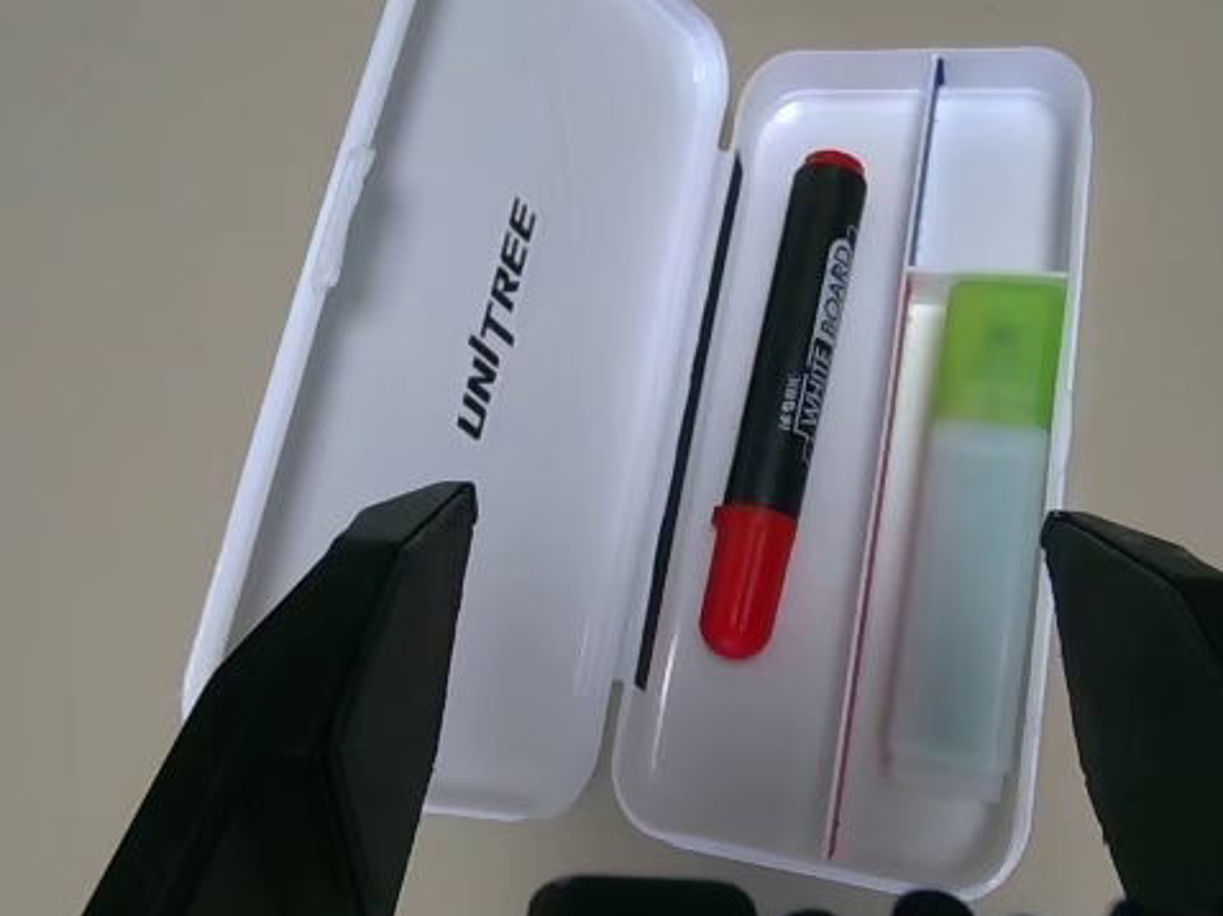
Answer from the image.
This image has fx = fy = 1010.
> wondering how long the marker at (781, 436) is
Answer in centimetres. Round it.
Best guess, 13cm.
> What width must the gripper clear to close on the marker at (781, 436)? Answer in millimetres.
About 17mm across.
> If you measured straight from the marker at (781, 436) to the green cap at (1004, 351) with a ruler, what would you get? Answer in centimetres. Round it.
approx 5cm
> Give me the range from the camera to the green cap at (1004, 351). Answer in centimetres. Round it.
About 23cm from the camera.
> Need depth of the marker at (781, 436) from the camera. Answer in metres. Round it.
Depth: 0.23m.
